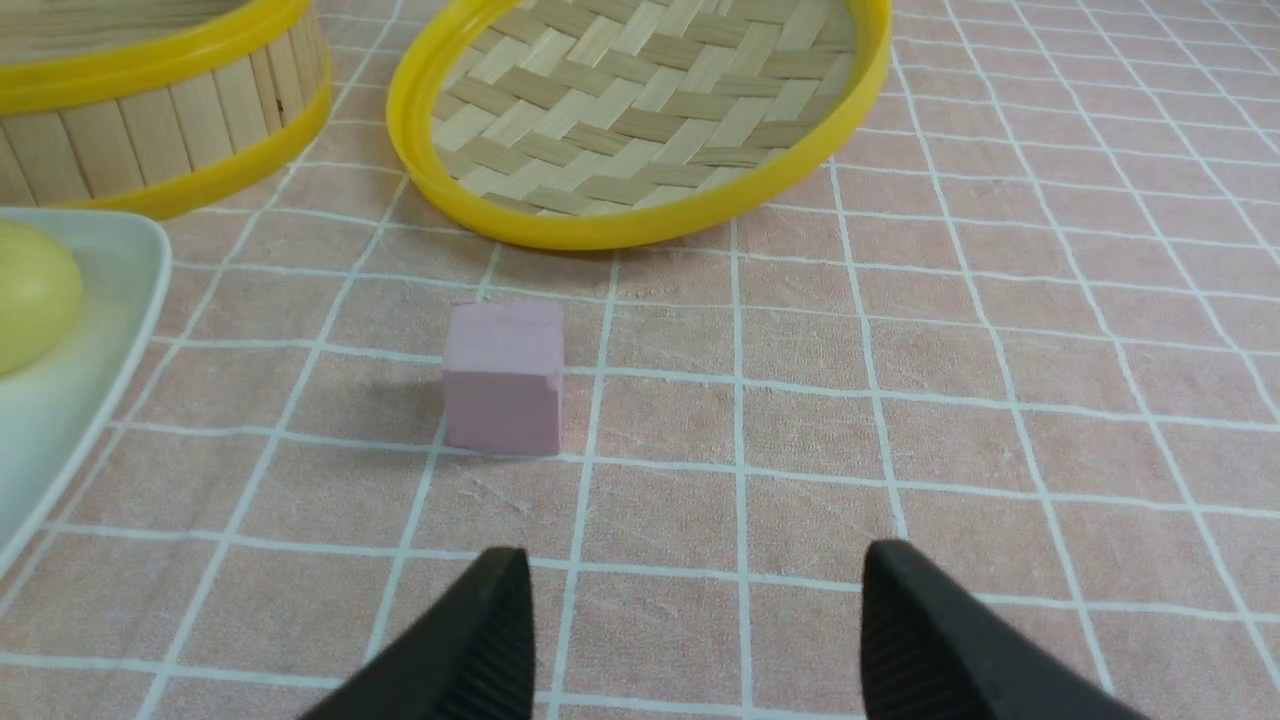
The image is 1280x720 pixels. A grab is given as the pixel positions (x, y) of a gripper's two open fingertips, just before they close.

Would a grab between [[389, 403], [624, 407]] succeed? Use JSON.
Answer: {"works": true}

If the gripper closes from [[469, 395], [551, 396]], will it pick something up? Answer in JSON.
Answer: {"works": false, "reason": "too_narrow"}

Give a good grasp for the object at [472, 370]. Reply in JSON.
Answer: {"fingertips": [[422, 393], [597, 398]]}

